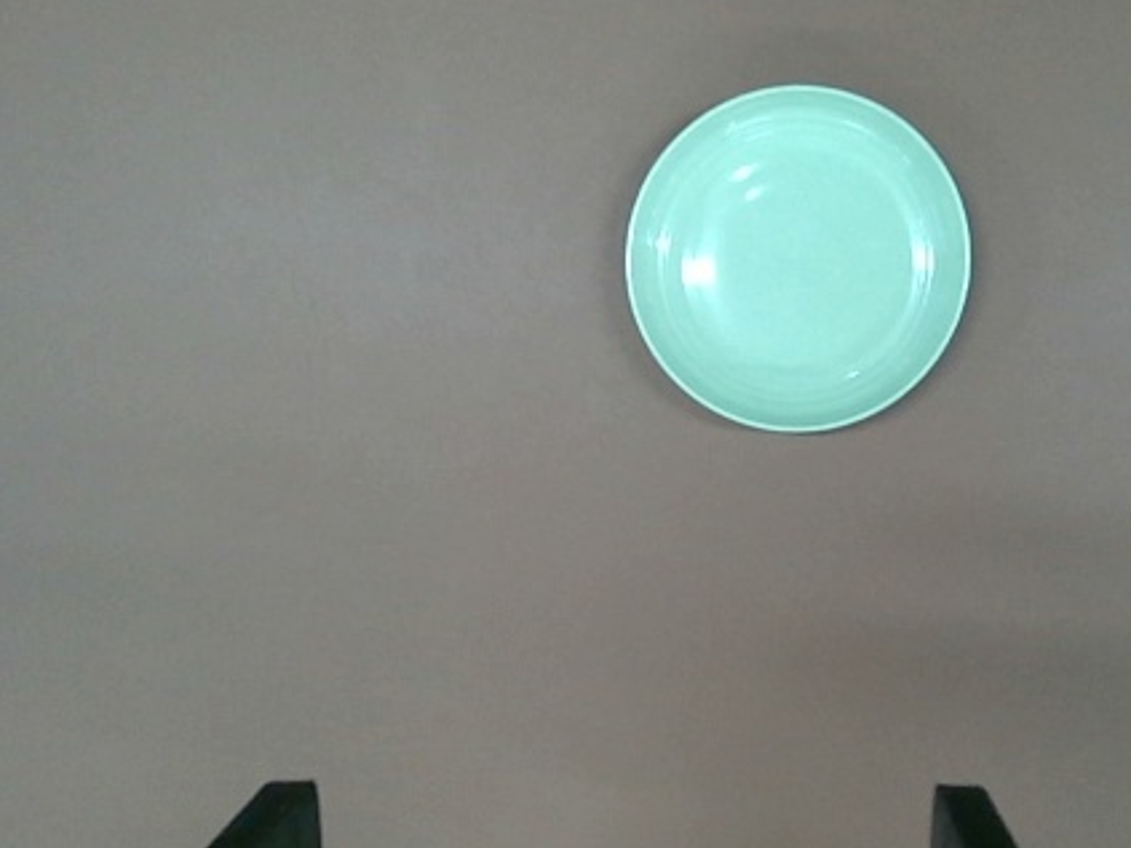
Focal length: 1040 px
**Question:** Does the green plate surpass 30cm in width?
1. Yes
2. No
**Answer:** 2. No

**Question:** the depth at the green plate?
1. 62.0cm
2. 43.1cm
**Answer:** 1. 62.0cm

